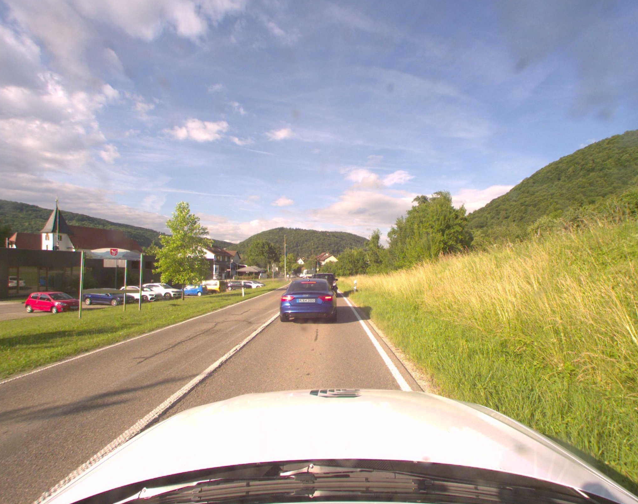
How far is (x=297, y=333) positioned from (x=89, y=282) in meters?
38.3

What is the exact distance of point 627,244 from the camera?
736 cm

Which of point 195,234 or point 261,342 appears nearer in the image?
point 261,342

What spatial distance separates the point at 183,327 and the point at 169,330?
0.62 metres

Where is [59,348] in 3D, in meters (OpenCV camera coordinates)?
(-6.50, 2.40, 7.80)

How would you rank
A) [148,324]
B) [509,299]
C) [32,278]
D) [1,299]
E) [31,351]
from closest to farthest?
[509,299] → [31,351] → [148,324] → [1,299] → [32,278]

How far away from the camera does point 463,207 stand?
108 feet

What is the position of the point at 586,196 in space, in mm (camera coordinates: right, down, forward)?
(55136, -11275, 61910)

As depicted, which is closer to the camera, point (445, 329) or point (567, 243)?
point (445, 329)

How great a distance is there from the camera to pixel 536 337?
479 cm

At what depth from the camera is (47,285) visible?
34.1 metres

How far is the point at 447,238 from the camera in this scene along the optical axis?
28244mm

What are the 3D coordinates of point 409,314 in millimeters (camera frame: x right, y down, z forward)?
(2859, 1947, 9440)

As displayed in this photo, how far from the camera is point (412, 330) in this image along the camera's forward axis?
6.80m

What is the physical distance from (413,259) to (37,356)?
20.3 metres

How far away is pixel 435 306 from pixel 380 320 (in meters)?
1.87

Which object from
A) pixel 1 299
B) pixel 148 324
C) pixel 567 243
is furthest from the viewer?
pixel 1 299

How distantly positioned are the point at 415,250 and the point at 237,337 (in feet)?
60.3

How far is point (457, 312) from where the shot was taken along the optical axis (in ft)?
27.0

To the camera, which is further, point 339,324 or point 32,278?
point 32,278

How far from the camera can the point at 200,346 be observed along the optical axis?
6598 mm

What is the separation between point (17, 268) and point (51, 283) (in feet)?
12.4

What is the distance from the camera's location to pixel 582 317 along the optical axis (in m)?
4.61
